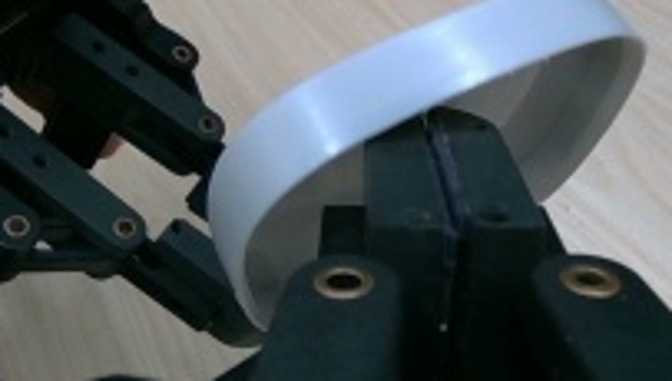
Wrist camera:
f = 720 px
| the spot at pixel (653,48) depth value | 34 centimetres. |
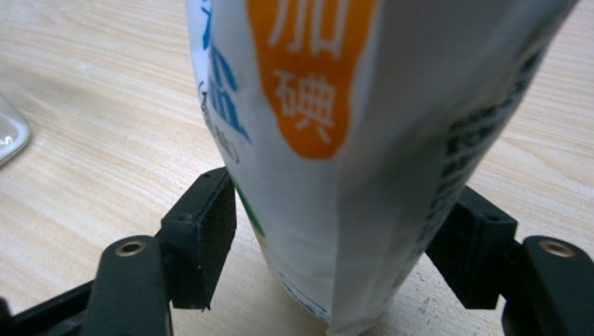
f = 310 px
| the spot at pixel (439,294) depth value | 12 centimetres. |
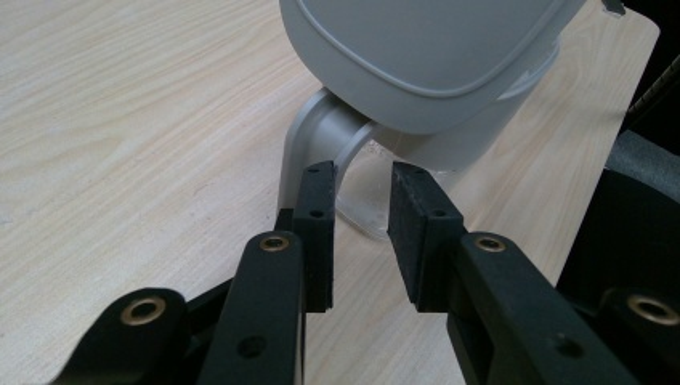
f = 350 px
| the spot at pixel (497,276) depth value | 7 centimetres. |
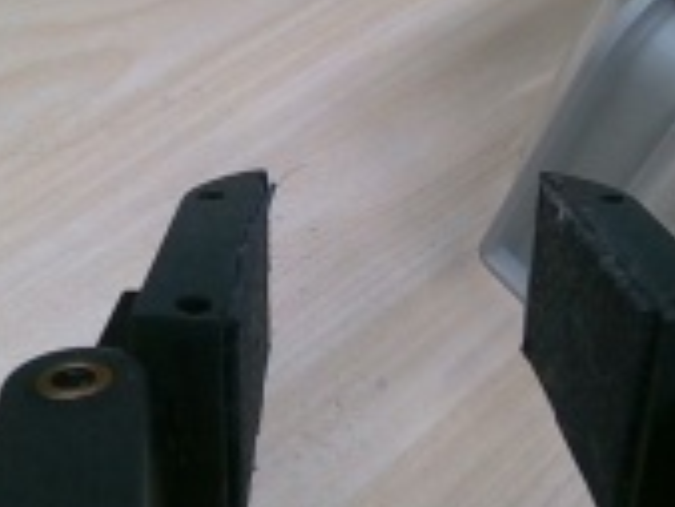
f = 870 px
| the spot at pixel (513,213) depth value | 18 centimetres. |
